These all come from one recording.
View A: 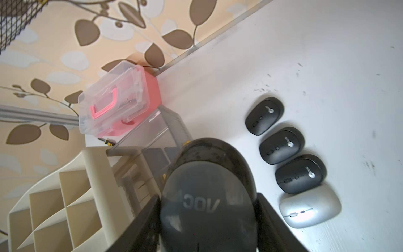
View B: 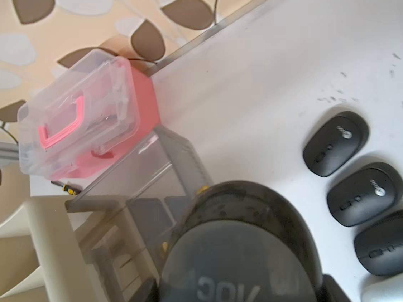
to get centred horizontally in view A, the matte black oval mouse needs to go left.
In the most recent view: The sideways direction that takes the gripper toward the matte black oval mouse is right.
